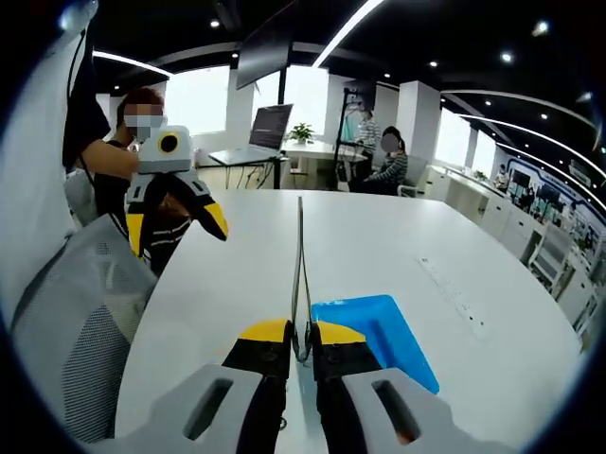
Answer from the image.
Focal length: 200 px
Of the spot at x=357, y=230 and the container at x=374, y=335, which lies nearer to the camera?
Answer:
Measured from the camera, the closer of the spot at x=357, y=230 and the container at x=374, y=335 is the container at x=374, y=335.
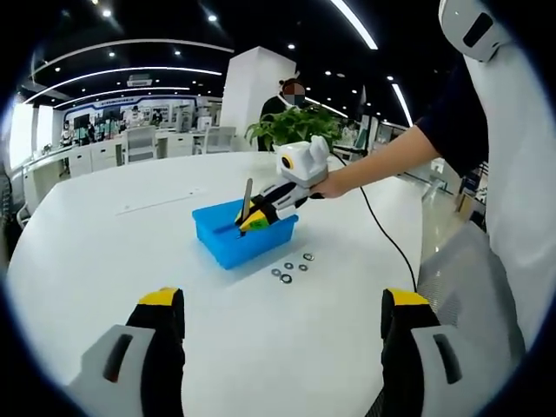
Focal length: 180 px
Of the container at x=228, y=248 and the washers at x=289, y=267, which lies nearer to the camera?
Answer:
Measured from the camera, the closer of the container at x=228, y=248 and the washers at x=289, y=267 is the container.
